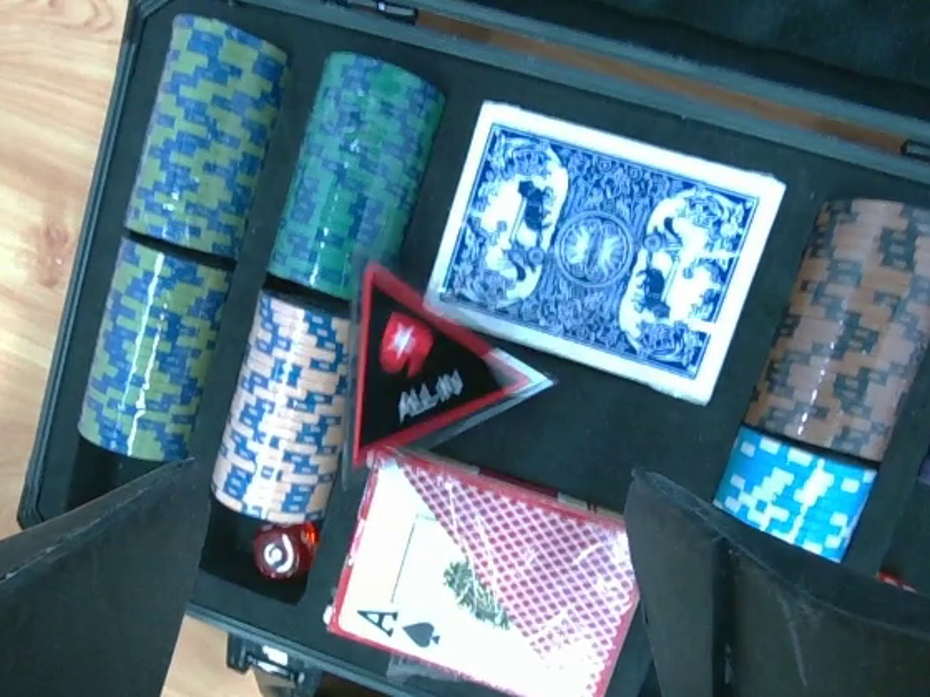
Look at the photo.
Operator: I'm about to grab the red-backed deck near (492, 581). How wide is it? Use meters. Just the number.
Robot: 0.088
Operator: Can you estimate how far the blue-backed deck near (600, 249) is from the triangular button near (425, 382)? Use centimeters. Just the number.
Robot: 6.4
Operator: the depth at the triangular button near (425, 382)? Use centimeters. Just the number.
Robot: 20.9
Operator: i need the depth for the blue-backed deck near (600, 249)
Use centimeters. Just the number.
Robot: 20.7
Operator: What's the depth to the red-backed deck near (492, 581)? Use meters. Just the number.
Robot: 0.221
